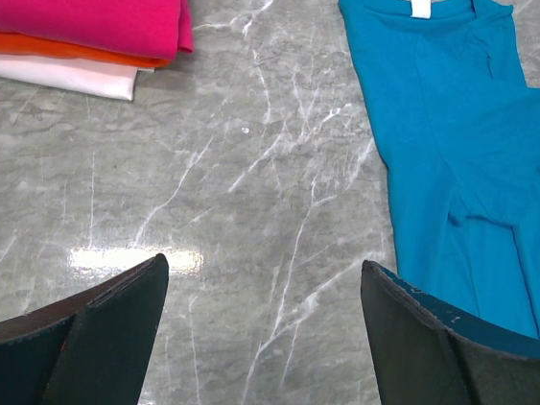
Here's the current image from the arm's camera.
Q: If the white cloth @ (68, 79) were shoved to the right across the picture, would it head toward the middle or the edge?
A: The middle.
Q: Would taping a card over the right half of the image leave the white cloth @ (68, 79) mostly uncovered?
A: Yes.
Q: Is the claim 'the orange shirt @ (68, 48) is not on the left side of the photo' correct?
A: No.
